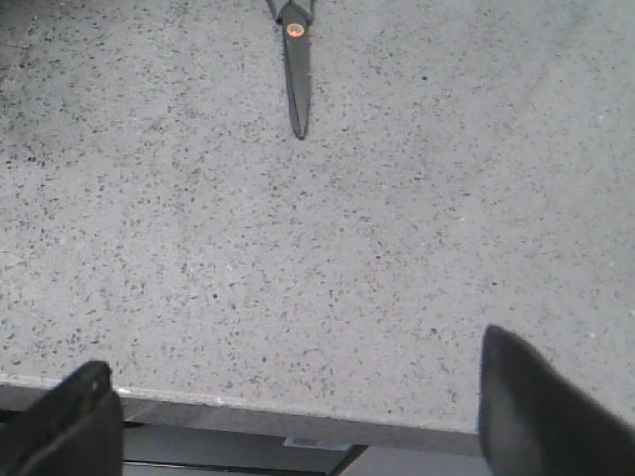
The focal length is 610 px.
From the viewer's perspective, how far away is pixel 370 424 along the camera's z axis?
266 millimetres

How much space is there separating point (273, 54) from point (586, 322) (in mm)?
230

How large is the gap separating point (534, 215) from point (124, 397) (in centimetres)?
23.2

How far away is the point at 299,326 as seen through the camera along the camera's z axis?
281mm

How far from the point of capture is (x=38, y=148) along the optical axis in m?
0.305

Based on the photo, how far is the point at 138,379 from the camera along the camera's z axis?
0.255m

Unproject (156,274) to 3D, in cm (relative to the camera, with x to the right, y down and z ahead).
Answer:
(-7.4, 1.7, 28.1)

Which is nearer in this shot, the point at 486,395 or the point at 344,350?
the point at 486,395

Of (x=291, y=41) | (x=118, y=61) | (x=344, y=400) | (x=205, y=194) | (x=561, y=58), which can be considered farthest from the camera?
(x=561, y=58)

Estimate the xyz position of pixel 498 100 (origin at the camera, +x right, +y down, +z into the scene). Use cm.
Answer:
(11.2, -8.6, 38.9)

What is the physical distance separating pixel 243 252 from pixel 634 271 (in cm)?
20.8

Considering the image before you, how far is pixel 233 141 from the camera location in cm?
33.1

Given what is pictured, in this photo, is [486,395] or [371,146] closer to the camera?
[486,395]

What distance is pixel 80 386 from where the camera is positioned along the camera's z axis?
0.099 metres

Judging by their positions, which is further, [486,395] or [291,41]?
[291,41]

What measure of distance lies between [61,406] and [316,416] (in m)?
0.182

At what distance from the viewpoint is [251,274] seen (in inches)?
11.44

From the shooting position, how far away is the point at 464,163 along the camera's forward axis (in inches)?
13.97

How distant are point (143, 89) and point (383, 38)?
15.9cm

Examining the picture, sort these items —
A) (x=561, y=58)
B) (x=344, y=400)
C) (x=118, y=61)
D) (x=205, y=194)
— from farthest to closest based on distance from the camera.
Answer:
(x=561, y=58)
(x=118, y=61)
(x=205, y=194)
(x=344, y=400)

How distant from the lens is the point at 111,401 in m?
0.108

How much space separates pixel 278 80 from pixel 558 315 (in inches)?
7.88

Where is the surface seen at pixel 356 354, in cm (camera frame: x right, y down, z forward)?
(1.8, 5.3, 28.0)
